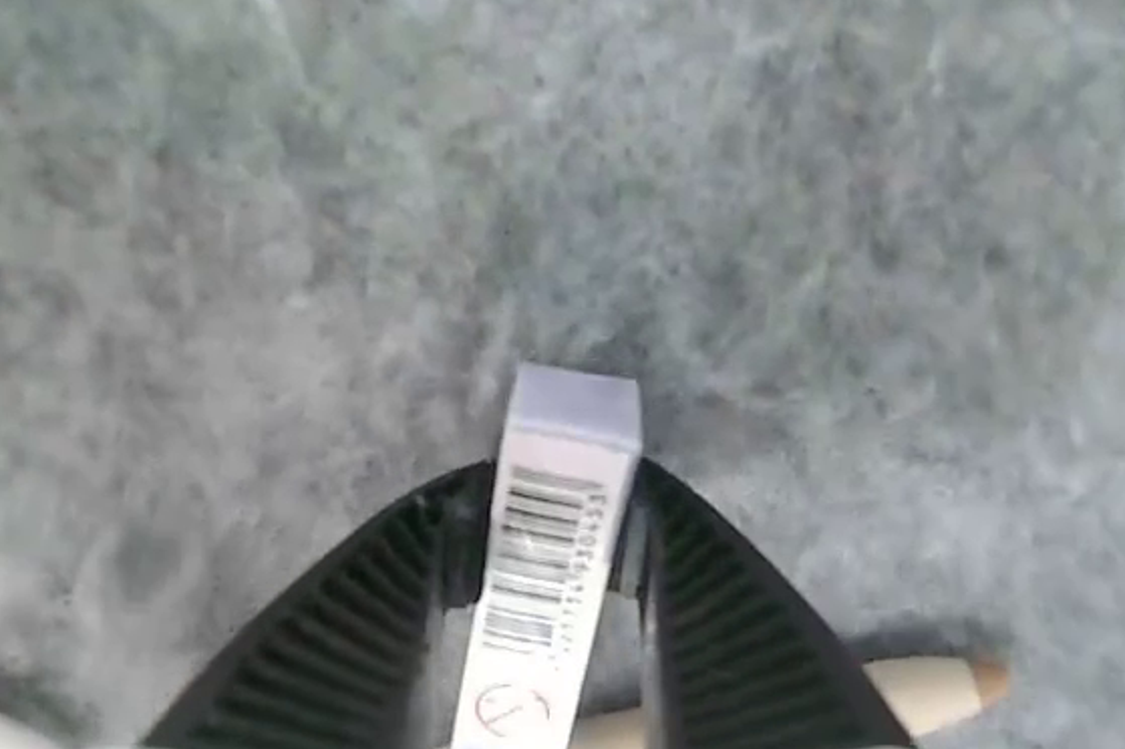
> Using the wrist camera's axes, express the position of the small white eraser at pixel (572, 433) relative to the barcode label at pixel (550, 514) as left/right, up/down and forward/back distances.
right by 3 mm / up by 11 mm / back by 6 mm
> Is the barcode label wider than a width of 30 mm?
no
